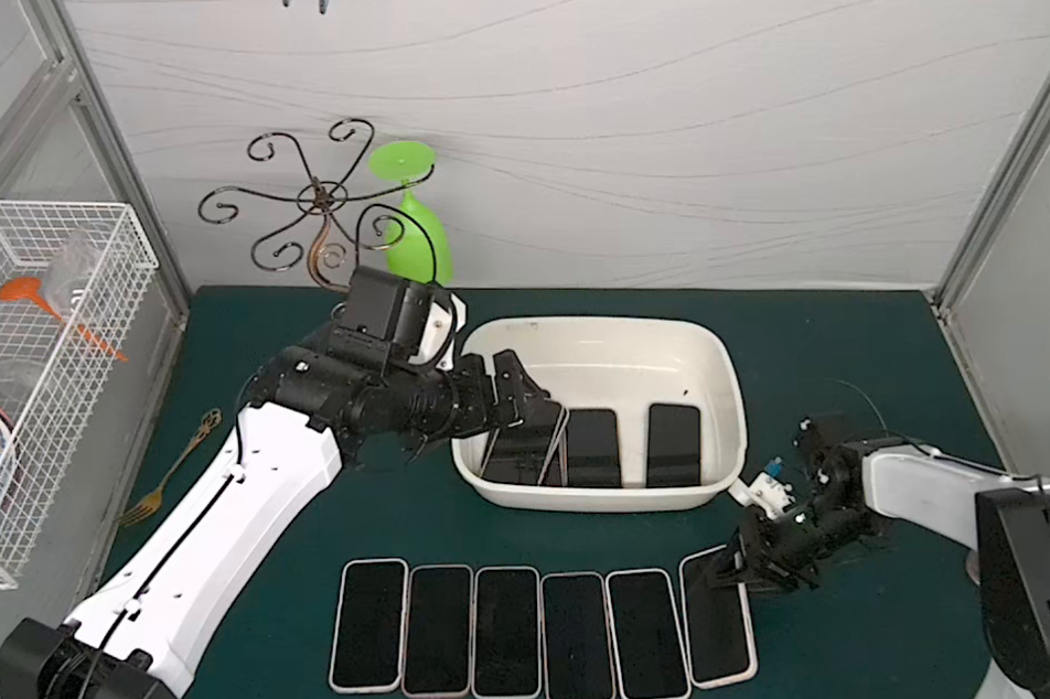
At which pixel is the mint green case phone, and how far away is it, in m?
(505, 635), 0.890 m
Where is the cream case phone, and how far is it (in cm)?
(643, 616), 90.4 cm
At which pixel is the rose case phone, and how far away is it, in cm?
(440, 602), 92.0 cm
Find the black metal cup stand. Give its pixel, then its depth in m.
(274, 251), 0.827 m
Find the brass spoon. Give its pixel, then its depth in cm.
(145, 505), 99.7 cm
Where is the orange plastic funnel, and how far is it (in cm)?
(23, 288), 79.9 cm
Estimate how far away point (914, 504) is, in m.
0.654
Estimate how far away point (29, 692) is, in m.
0.419
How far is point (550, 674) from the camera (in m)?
0.861
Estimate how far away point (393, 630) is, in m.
0.898
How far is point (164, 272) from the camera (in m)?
1.192
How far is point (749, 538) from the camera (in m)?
0.847
